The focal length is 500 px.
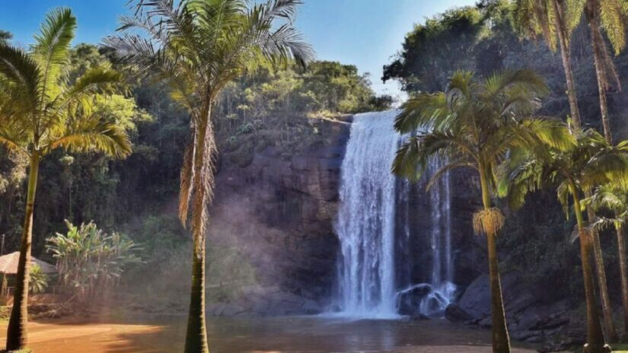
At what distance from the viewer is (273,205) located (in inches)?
1460

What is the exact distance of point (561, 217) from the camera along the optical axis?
24344mm

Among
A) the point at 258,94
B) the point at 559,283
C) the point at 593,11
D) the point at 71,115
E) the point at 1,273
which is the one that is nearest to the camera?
the point at 71,115

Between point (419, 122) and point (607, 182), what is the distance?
5.42m

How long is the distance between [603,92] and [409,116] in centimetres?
788

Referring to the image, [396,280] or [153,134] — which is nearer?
[396,280]

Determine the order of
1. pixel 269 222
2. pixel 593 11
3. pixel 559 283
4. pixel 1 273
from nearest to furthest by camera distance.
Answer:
pixel 593 11, pixel 559 283, pixel 1 273, pixel 269 222

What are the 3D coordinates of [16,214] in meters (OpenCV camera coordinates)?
(-21.49, 2.72, 35.81)

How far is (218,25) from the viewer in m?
10.8

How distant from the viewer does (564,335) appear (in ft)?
63.1

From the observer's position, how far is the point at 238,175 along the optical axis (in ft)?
130

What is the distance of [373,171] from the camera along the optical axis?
35594mm

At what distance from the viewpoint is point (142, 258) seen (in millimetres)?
37688

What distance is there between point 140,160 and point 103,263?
14.5 m

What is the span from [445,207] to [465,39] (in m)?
22.5

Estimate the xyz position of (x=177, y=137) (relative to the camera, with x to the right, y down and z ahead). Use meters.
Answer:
(-12.44, -3.58, 45.28)

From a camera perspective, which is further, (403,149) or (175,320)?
(175,320)

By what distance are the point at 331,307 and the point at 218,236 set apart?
37.7ft

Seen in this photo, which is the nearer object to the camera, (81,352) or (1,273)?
(81,352)

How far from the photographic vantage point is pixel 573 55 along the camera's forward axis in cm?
3325

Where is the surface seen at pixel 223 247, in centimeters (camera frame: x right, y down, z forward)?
(-706, 555, 3866)

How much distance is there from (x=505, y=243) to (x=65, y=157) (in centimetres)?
3105

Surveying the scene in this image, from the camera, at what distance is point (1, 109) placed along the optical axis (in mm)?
12328
